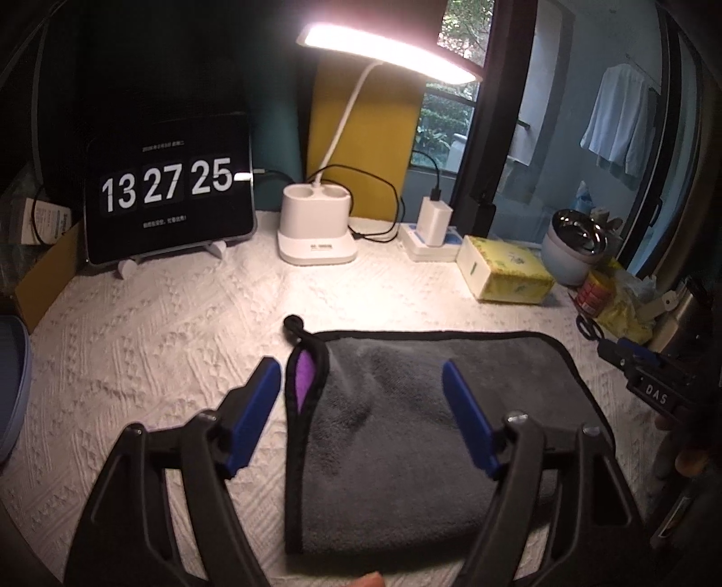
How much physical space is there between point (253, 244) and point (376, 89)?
25.4 centimetres

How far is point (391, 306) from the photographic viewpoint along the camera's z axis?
0.979 ft

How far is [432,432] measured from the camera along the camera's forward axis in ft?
0.585

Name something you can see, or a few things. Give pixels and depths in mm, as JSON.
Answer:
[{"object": "white textured table cover", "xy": [158, 352], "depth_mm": 195}, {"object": "tablet clock", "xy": [167, 199], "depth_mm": 275}, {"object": "grey towel", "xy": [406, 420], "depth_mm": 184}]

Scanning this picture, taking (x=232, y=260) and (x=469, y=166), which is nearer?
(x=232, y=260)

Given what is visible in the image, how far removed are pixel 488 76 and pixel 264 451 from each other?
2.190 ft

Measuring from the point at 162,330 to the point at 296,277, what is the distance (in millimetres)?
161

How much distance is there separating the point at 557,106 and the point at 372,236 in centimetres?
227.1

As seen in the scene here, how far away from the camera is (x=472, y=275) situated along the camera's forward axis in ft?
1.122

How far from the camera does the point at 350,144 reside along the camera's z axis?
321 millimetres

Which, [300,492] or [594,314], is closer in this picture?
[300,492]

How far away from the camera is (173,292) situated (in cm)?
25.5

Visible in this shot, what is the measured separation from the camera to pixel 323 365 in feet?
0.645

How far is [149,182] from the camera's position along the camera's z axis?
25.6 centimetres

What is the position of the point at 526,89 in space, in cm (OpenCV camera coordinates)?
(139.5, -167.7, 150.5)

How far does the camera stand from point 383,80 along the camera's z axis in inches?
10.11

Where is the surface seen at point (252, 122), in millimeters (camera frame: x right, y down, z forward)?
(-142, -228, 302)

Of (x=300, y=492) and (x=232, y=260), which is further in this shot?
(x=232, y=260)
